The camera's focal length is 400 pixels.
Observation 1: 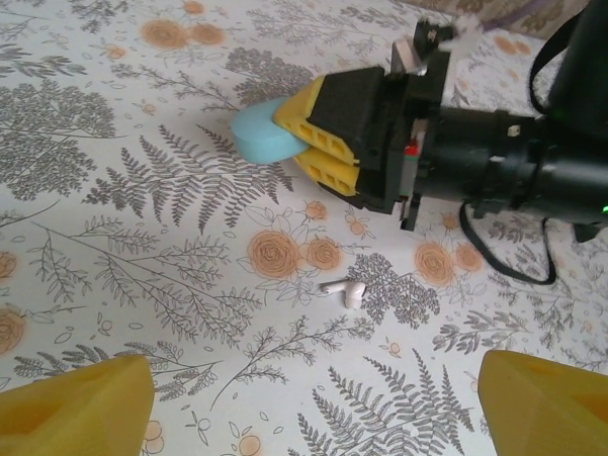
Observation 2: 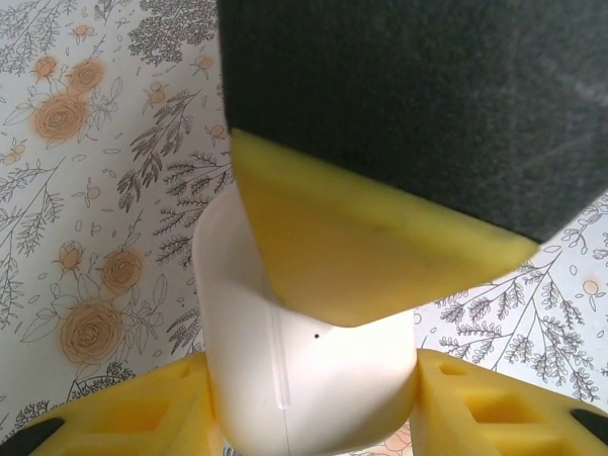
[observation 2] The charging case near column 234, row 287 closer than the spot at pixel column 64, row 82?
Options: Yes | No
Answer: Yes
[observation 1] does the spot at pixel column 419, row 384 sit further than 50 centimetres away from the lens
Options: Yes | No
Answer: No
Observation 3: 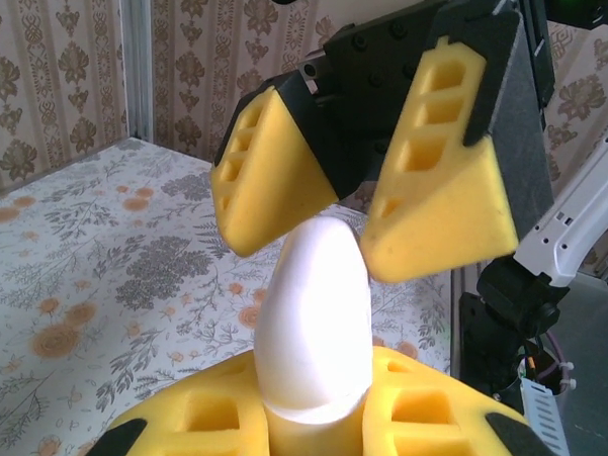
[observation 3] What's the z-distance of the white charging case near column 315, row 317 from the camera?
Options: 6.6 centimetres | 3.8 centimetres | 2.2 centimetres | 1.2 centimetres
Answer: 6.6 centimetres
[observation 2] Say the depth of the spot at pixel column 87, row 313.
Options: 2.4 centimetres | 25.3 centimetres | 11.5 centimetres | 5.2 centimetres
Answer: 25.3 centimetres
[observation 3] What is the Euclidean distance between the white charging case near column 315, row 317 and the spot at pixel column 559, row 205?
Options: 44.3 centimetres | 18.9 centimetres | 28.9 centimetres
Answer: 44.3 centimetres
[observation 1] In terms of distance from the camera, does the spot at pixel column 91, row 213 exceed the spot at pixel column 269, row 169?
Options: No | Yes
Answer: No
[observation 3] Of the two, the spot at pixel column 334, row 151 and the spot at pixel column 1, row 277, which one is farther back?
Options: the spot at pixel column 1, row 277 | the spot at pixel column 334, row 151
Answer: the spot at pixel column 1, row 277
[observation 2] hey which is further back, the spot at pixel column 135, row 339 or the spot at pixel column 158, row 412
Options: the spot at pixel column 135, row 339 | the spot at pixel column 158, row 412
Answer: the spot at pixel column 135, row 339
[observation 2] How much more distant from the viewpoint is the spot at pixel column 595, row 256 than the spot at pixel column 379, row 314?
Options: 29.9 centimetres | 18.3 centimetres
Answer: 18.3 centimetres
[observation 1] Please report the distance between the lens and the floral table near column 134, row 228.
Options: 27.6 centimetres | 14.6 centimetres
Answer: 27.6 centimetres
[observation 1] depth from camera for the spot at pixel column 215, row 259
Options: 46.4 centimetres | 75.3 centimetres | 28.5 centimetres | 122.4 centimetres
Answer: 28.5 centimetres
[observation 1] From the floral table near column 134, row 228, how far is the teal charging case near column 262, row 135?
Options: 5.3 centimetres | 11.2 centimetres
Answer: 11.2 centimetres
